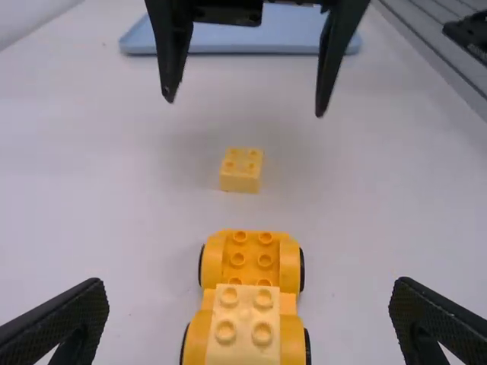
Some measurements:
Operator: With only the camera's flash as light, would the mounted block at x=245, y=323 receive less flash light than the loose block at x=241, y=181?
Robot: No
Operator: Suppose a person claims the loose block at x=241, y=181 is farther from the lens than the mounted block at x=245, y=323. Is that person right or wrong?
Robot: Right
